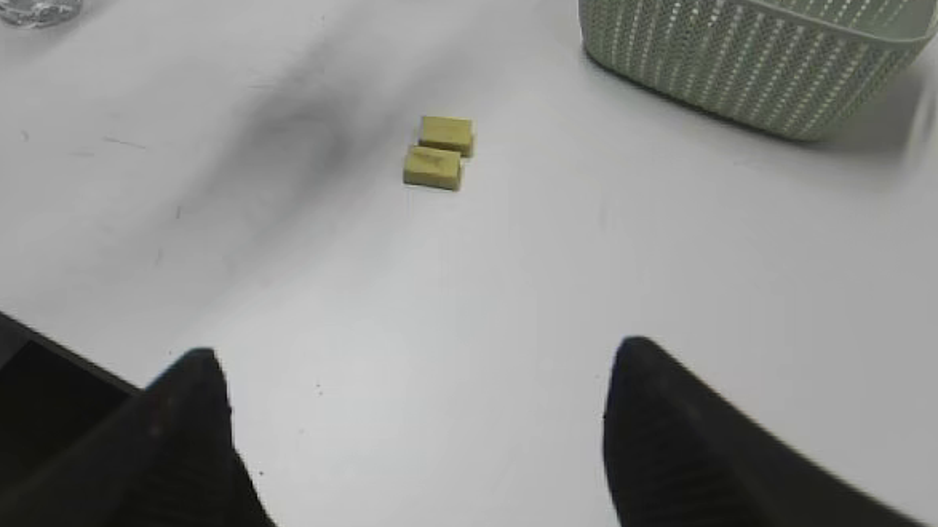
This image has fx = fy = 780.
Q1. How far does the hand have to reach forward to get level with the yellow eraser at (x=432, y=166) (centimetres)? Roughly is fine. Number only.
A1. 32

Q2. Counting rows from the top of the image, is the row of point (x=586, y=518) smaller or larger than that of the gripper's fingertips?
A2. Larger

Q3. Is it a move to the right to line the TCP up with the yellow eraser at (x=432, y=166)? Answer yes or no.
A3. Yes

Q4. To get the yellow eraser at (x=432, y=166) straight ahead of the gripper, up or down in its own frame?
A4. down

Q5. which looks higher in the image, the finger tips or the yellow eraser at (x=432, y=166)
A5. The yellow eraser at (x=432, y=166)

